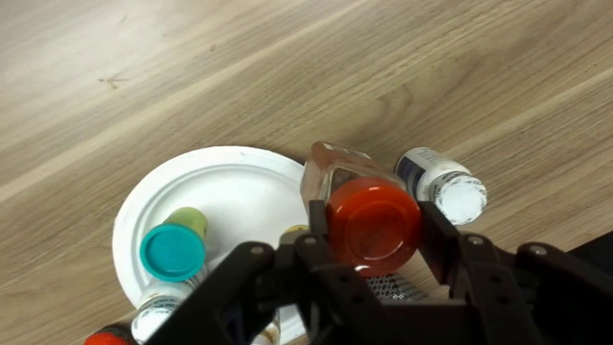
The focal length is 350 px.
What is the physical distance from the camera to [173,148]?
31.4 centimetres

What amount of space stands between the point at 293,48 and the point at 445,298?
0.307 metres

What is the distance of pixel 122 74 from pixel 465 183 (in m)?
0.286

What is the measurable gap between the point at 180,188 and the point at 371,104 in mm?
189

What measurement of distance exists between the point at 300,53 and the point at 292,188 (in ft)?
0.388

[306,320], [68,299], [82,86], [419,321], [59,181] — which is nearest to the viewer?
[419,321]

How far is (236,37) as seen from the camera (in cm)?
29.1

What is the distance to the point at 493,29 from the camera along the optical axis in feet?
1.004

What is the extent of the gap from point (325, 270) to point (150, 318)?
221 mm

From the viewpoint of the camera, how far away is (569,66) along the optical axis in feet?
1.054

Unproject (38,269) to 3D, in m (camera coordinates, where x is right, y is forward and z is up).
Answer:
(-0.258, 0.336, -0.090)

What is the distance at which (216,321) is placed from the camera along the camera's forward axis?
87 millimetres

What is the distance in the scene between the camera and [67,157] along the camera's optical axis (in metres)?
0.308

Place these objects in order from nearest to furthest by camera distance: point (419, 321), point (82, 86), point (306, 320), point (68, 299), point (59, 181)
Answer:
point (419, 321) < point (306, 320) < point (82, 86) < point (59, 181) < point (68, 299)

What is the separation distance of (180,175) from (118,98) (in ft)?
0.274

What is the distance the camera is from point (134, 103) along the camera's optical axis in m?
0.300

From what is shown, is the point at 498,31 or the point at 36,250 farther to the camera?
the point at 36,250

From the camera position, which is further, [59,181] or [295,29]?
[59,181]

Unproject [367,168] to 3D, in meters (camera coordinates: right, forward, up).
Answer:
(0.031, 0.185, 0.003)

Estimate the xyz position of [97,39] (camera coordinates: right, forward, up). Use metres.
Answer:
(-0.169, 0.283, 0.109)

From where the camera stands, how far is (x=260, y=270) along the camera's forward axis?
10.8 cm

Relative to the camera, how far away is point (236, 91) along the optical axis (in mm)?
304

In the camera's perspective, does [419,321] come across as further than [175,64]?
No
